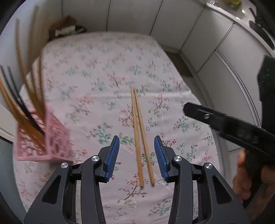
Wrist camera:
What's the distance from my viewpoint to the pink holder at [51, 138] in inches? Answer in a sentence. In this image, the depth of the pink holder at [51, 138] is roughly 4.0 inches.
Of the surface at [47, 98] and the flowered table at [96, 72], which has the smaller depth? Answer in a sentence. Between the surface at [47, 98] and the flowered table at [96, 72], the one closer to the camera is the surface at [47, 98].
How far do you reckon the surface at [139, 156] is from the flowered table at [96, 72] in inches? Answer in a sentence. The straight-line distance between the surface at [139, 156] and the flowered table at [96, 72] is 9.9 inches.
